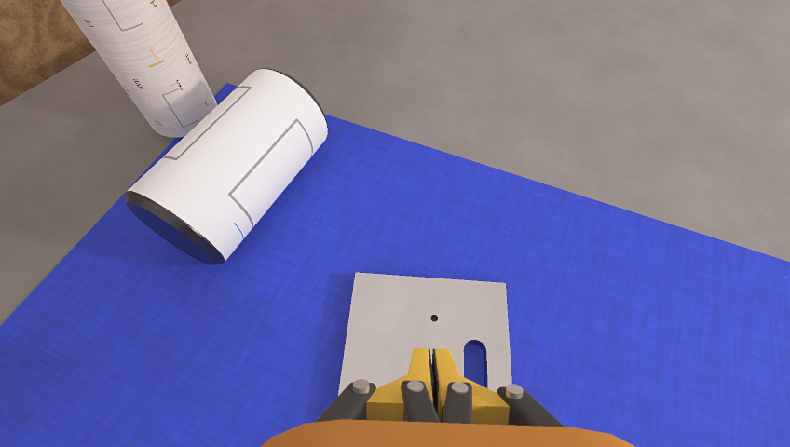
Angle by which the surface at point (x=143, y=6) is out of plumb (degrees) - 0°
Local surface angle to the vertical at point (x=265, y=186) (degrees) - 12°
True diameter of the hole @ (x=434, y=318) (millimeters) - 4 millimetres
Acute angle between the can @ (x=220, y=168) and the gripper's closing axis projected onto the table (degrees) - 64°
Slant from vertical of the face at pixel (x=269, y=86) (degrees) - 83°
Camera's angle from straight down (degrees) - 31°
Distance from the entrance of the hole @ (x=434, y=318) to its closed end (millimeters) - 8 millimetres
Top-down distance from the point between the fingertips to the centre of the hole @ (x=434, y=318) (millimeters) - 47 millimetres
